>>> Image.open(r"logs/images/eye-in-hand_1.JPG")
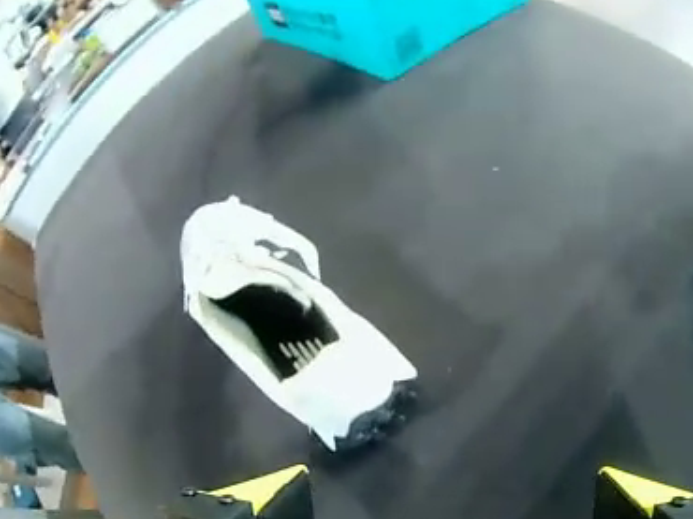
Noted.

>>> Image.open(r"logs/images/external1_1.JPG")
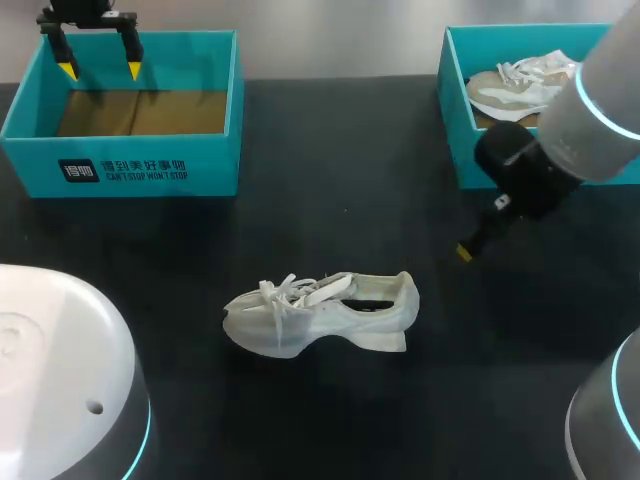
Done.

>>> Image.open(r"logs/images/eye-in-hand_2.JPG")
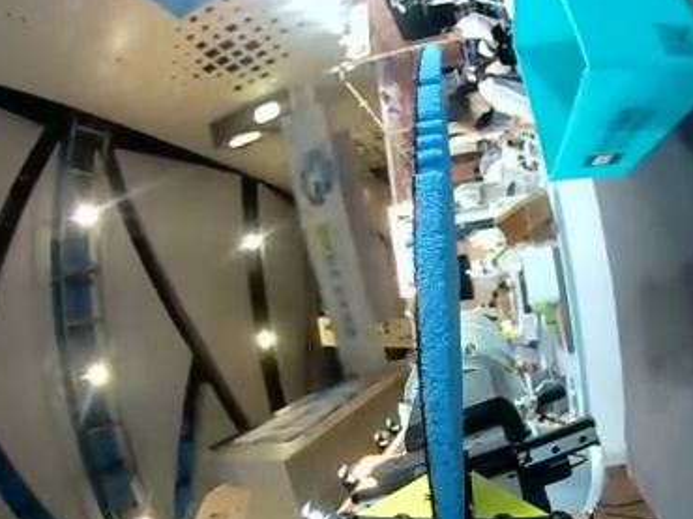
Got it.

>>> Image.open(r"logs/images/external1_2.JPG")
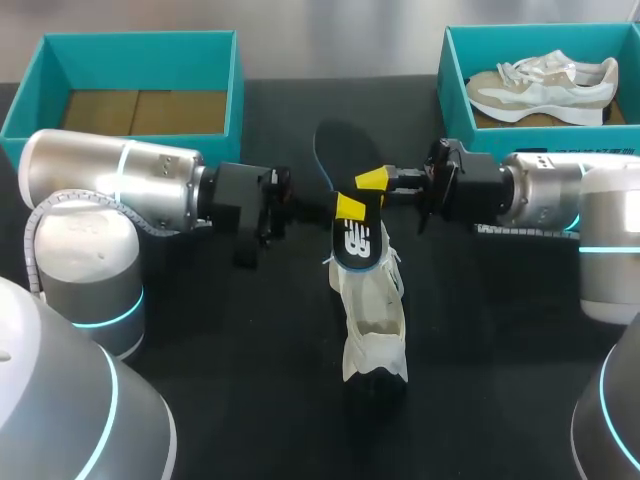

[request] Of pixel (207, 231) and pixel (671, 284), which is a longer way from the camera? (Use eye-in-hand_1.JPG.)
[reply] pixel (207, 231)
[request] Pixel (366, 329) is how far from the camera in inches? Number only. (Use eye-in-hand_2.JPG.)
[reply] 296.7
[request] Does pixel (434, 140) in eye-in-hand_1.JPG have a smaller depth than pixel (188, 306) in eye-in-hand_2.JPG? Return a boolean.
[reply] true
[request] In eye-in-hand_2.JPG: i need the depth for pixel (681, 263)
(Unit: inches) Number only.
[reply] 14.7
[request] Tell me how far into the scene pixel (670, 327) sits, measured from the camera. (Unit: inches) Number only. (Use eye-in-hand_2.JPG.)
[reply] 16.8
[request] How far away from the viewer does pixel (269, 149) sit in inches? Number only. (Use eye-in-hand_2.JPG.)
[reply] 290.3
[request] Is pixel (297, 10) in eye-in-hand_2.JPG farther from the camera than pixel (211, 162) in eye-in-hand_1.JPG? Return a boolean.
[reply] true
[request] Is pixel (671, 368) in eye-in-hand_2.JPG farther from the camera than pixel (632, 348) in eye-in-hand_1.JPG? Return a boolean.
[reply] true
